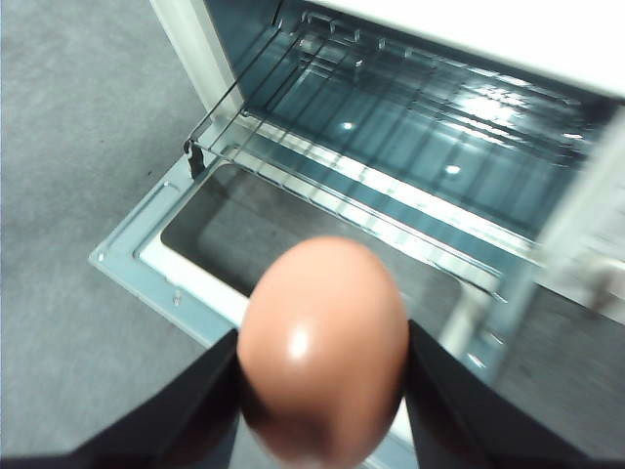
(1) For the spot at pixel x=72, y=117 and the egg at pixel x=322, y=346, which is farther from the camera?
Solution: the spot at pixel x=72, y=117
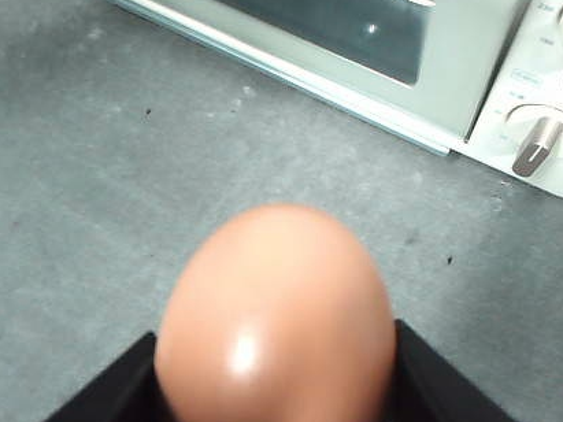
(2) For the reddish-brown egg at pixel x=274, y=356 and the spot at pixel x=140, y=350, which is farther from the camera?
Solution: the spot at pixel x=140, y=350
